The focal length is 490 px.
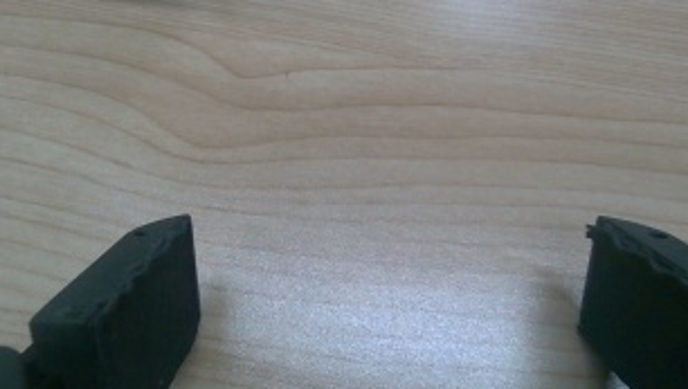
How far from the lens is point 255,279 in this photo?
0.350 ft

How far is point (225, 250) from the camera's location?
0.362 ft

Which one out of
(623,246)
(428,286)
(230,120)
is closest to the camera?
(623,246)

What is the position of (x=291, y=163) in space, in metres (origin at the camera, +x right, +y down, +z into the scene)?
(-0.013, -0.008, 0.123)

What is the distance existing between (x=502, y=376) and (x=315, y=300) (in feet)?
0.135

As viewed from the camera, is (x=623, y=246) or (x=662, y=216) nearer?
(x=623, y=246)

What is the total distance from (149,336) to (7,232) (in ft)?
0.217

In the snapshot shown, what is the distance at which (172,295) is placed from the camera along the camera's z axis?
0.078m

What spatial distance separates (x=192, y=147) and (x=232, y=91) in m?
0.021

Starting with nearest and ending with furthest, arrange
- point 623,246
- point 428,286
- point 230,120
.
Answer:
1. point 623,246
2. point 428,286
3. point 230,120

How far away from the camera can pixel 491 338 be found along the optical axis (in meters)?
0.100

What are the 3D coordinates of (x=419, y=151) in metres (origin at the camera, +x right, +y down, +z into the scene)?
(0.019, -0.011, 0.124)

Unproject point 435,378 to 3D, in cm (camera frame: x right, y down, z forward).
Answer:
(1.8, 3.7, 9.6)

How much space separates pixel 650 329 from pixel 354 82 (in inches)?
3.66

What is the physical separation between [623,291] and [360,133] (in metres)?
0.072

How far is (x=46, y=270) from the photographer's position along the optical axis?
0.354 ft

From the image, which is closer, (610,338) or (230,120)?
(610,338)

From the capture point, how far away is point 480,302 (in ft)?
0.340

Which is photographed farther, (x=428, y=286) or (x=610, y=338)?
(x=428, y=286)

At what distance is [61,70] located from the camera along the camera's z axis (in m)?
0.139

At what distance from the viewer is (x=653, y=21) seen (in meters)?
0.147

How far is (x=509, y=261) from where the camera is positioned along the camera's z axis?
0.356ft
